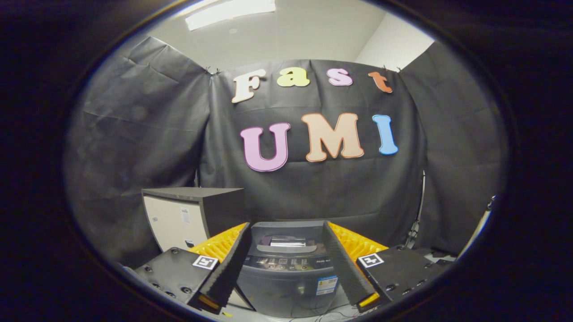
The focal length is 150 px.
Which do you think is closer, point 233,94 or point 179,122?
point 179,122

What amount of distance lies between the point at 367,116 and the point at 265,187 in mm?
822

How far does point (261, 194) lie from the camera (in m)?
0.82

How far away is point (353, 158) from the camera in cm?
79.7

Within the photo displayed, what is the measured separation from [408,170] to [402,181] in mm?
104

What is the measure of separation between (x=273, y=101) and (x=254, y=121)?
0.647 feet

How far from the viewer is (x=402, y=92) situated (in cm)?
77.4

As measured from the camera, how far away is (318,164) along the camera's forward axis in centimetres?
80.9

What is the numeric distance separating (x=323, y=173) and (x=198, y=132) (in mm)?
820

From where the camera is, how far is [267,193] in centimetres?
81.6

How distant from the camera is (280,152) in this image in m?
0.82

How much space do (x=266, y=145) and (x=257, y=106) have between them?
1.026 ft

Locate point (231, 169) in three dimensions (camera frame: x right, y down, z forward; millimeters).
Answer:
(-349, 19, 824)

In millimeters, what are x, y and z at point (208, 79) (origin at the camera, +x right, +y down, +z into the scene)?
(-671, -823, 859)

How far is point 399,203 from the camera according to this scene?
751 mm

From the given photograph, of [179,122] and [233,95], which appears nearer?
[179,122]

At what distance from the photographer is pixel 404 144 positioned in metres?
0.76

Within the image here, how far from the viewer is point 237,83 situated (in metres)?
0.87

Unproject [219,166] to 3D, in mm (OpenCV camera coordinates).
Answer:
(-424, -2, 803)

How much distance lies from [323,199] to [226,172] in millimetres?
591
